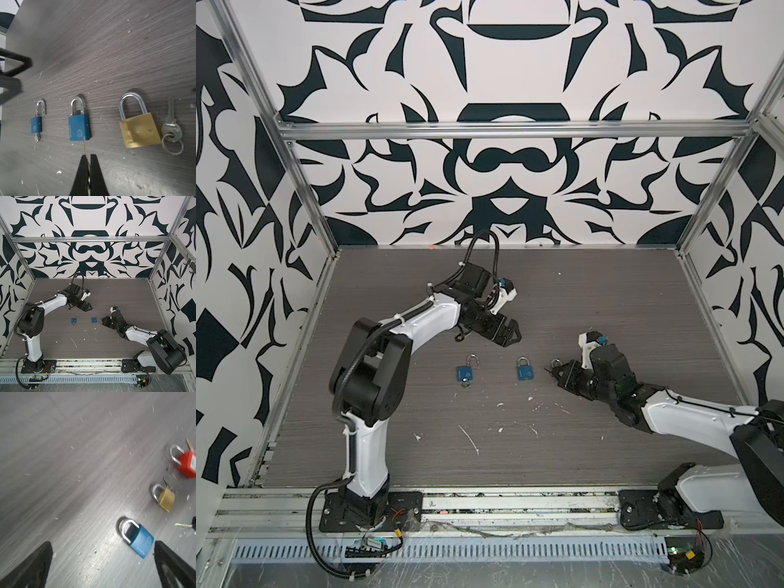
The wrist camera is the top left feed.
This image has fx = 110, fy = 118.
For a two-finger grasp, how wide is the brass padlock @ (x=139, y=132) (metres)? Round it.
0.03m

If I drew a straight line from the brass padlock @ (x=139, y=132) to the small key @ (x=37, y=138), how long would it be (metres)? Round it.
~0.24m

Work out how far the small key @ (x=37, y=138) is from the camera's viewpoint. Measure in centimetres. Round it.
The camera is 27cm from the small key @ (x=37, y=138).

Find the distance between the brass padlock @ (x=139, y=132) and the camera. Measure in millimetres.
Maybe 112mm.

